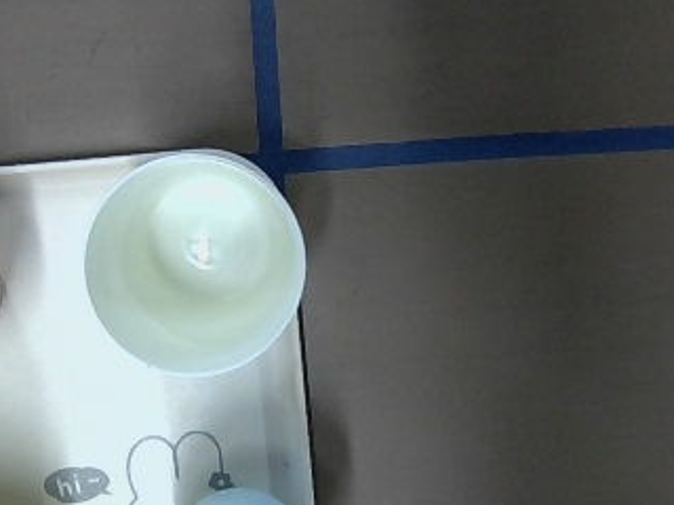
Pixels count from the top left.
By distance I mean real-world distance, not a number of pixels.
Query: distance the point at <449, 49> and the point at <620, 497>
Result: About 210 millimeters
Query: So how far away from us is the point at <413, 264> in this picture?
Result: About 418 millimeters
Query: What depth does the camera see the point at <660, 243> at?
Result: About 423 millimeters
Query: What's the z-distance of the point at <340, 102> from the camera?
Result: About 408 millimeters
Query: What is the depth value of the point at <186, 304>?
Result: About 411 millimeters
